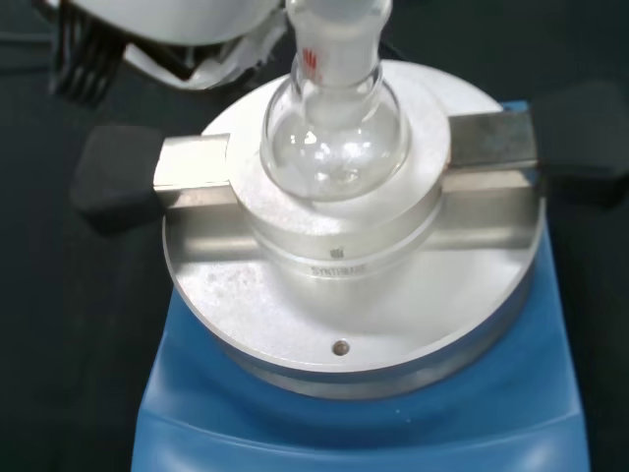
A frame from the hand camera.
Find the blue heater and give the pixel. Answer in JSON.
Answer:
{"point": [353, 423]}
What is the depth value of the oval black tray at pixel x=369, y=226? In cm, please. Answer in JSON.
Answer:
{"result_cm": null}
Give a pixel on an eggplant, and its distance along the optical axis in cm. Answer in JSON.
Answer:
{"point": null, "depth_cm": null}
